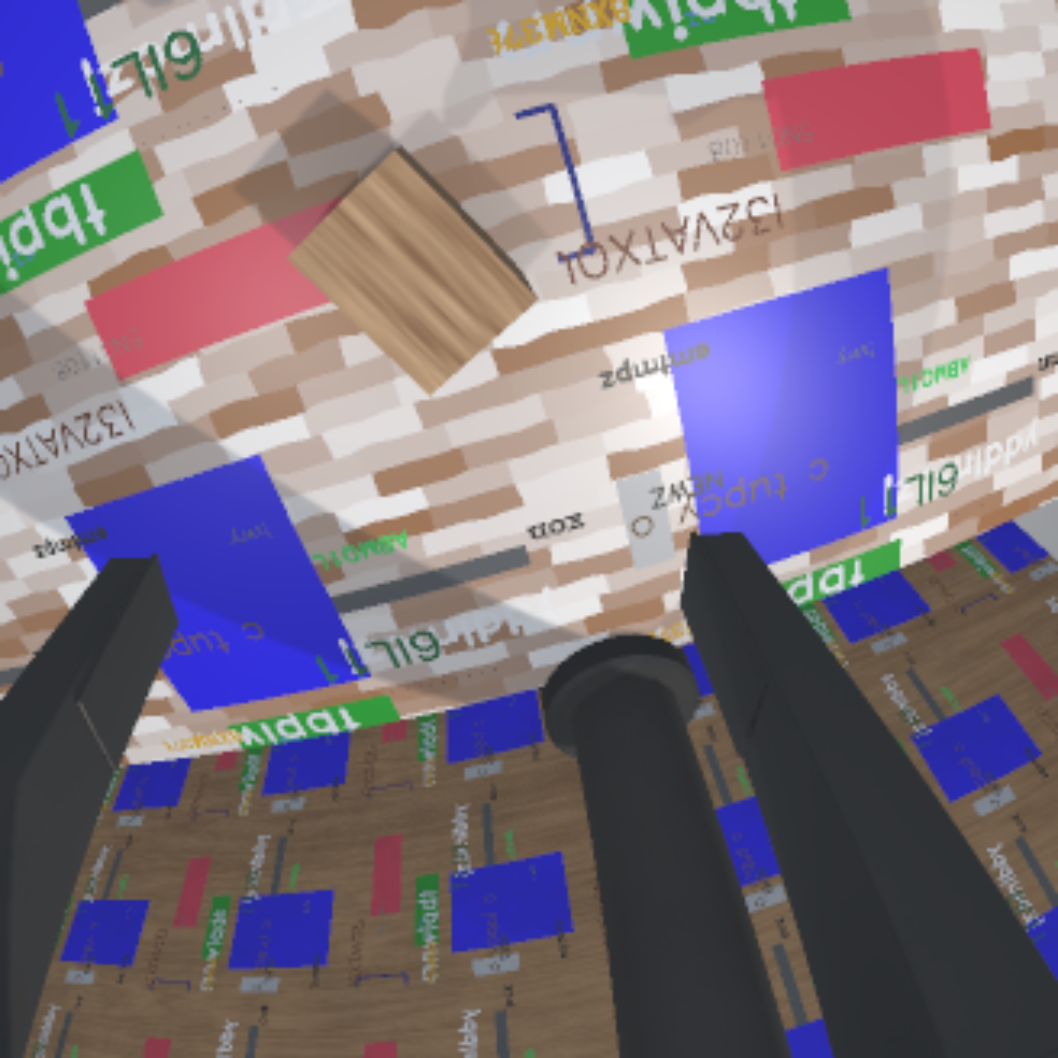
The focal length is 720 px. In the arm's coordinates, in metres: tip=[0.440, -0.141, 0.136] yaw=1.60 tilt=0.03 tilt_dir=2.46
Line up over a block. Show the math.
Block: at (414, 272)
Going straight down, the gripper lands at: (429, 290)
Gap right in the picture ≈ -0.005 m
Gap up in the picture ≈ 0.007 m
Picture right, in the arm's axes = (cos(yaw), sin(yaw)) = (cos(1.60), sin(1.60)) = (-0.029, 1.000)
Picture up, in the arm's axes = (-sin(yaw), cos(yaw)) = (-1.000, -0.029)
Move = gap right * picture right + gap up * picture up = -0.005 * (-0.029, 1.000) + 0.007 * (-1.000, -0.029) = (-0.007, -0.005) m
New position = tip + move = (0.440, -0.141) + (-0.007, -0.005) = (0.433, -0.146) m
Length of the move = sqrt((-0.007)^2 + (-0.005)^2) = 0.009 m
Lined up before moving (within 0.02 m)? 0.009 < 0.02, so yes
